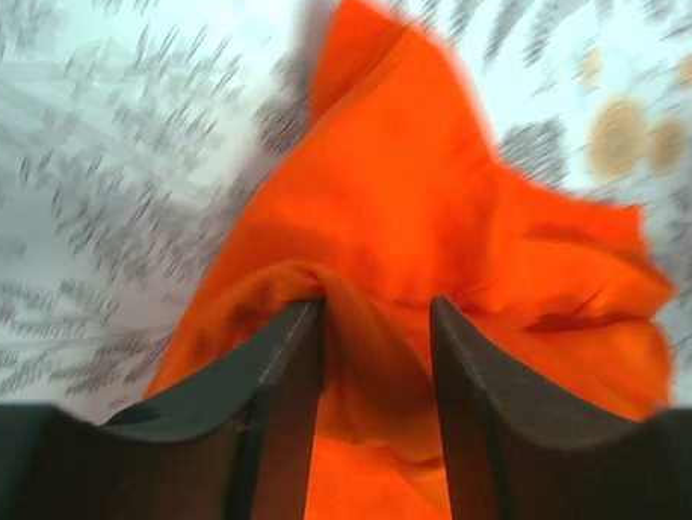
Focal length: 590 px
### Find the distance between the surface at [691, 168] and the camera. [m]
around 0.304m

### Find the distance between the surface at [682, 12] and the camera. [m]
around 0.262m

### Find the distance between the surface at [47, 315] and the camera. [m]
around 0.170m

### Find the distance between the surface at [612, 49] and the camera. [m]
around 0.247m

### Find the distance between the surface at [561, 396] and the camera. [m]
around 0.082m

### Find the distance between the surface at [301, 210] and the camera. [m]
around 0.176m

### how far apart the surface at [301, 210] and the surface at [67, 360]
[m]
around 0.081m

